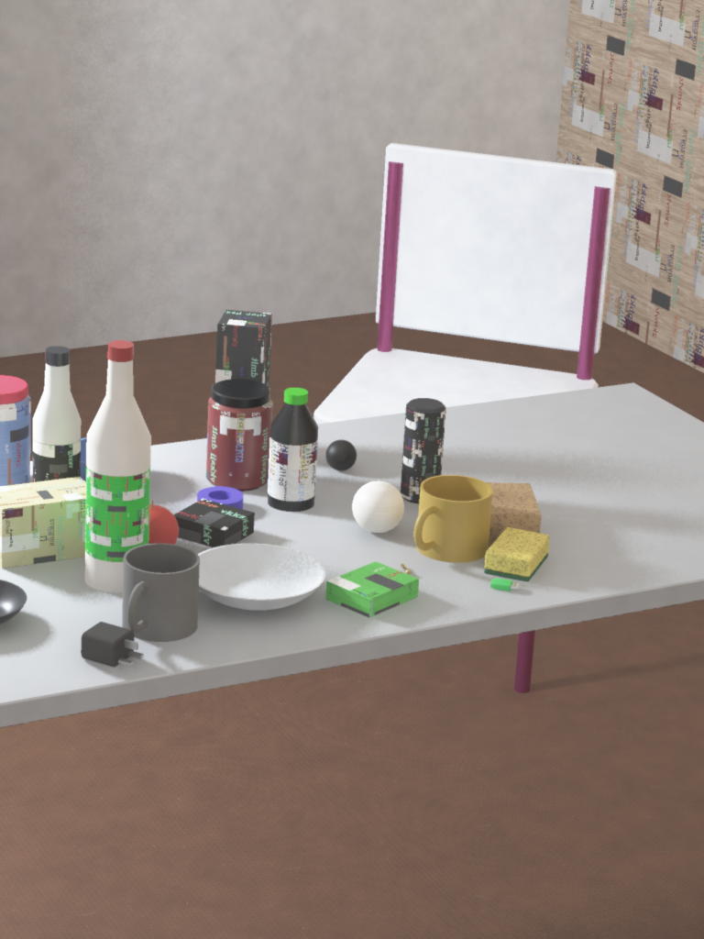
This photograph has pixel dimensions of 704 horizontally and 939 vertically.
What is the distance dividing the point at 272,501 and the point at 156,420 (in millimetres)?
2255

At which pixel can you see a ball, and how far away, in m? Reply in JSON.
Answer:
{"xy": [378, 507], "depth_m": 3.022}

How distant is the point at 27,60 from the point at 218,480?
2548 mm

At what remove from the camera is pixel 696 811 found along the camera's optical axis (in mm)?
3813

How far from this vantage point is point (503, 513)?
9.918 feet

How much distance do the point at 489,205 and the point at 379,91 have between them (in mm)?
1732

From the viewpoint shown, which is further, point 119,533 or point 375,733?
point 375,733

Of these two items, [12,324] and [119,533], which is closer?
[119,533]

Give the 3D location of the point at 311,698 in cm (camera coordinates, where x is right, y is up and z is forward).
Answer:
(-7.1, -39.6, 410.9)

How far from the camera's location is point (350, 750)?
3939mm

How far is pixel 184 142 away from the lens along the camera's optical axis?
5.730m

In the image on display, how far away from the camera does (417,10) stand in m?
5.925

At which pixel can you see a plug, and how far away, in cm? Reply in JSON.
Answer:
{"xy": [504, 584], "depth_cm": 290.9}

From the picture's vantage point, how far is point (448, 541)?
297.6 centimetres

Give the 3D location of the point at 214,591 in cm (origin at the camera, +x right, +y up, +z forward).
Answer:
(-16.5, -14.6, 285.4)

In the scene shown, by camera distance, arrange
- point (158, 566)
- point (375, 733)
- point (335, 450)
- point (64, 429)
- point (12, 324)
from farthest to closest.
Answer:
1. point (12, 324)
2. point (375, 733)
3. point (335, 450)
4. point (64, 429)
5. point (158, 566)

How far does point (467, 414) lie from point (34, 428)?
766 mm

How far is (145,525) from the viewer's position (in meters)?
2.839

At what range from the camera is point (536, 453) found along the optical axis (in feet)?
11.028
